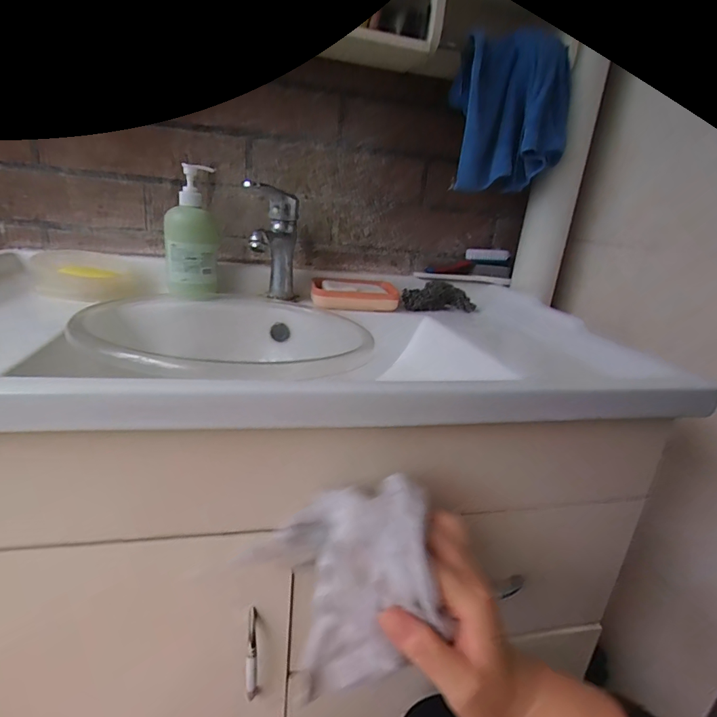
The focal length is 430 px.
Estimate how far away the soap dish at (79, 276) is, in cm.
61.3
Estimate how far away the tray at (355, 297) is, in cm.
71.4
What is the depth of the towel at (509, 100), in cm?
66.1
